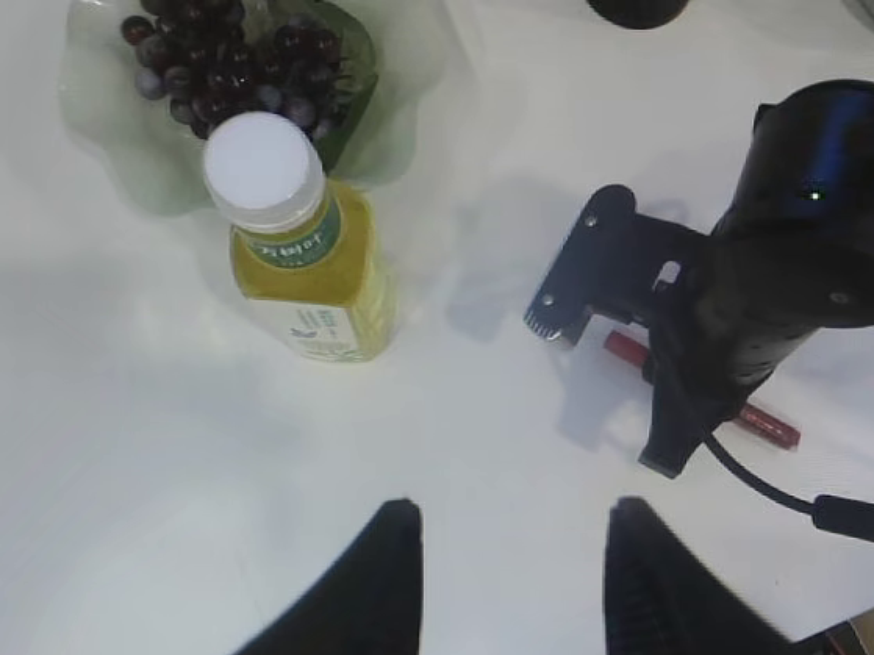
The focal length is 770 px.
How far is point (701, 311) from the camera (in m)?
0.326
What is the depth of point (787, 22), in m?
0.541
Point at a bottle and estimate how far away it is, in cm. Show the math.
Position in the image: (315, 280)
Edges: (231, 260), (370, 217)
Span in the image = √((370 - 231)² + (260 - 217)²) = 145 px
True span ≈ 6.3 cm
Distance from the camera = focal length × true span / span in the image = 770 × 6.3 / 145 = 33.5 cm
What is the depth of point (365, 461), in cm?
45.6
